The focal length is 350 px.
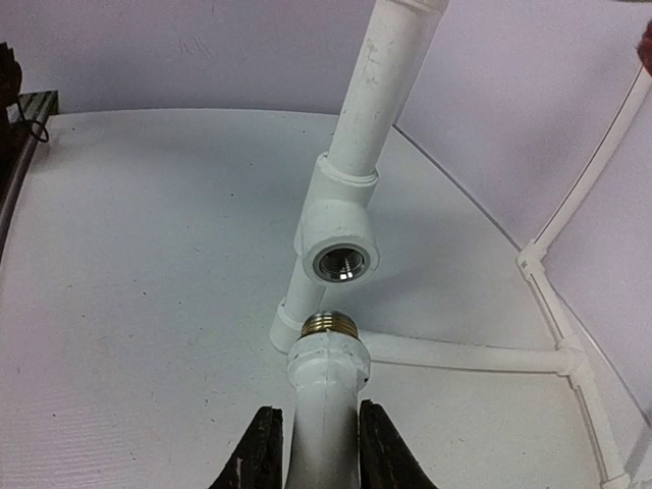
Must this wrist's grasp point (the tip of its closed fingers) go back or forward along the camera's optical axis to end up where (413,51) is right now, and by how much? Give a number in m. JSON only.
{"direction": "forward", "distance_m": 0.039}

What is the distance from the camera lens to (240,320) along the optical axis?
0.298 m

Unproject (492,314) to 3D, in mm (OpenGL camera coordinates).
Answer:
(214, -85, -391)

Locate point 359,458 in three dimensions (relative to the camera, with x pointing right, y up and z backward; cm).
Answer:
(1.0, -5.5, -7.9)

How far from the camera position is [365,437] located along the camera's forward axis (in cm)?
7.6

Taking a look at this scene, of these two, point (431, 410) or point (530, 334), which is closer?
point (431, 410)

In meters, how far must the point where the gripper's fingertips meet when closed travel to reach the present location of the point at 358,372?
0.017

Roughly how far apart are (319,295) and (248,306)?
0.097 meters

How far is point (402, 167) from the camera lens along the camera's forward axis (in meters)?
0.608

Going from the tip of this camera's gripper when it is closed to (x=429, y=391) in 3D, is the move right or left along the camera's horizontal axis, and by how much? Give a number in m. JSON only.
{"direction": "right", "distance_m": 0.099}

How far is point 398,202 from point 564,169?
0.955 feet

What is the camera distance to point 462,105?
25.05 inches

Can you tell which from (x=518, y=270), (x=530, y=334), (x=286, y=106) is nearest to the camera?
(x=530, y=334)

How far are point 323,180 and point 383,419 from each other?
123 millimetres

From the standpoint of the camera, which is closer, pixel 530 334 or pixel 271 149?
pixel 530 334

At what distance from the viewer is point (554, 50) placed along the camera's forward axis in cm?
44.0

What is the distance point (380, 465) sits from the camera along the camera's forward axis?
0.064 metres

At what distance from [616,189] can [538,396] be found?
0.334m

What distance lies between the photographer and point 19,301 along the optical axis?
23.3cm

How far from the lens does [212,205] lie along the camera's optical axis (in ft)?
1.300

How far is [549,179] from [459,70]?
0.976 feet

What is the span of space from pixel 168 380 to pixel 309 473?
0.204 meters

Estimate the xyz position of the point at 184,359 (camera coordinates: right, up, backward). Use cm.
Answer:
(-10.6, -9.0, -25.5)

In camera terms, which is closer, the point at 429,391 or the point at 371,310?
the point at 429,391

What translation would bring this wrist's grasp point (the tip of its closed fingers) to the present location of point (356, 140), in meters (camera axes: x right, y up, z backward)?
(0.016, 0.102, -0.069)

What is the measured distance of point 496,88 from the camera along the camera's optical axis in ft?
1.833

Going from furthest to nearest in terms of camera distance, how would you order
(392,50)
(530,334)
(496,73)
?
(496,73)
(530,334)
(392,50)
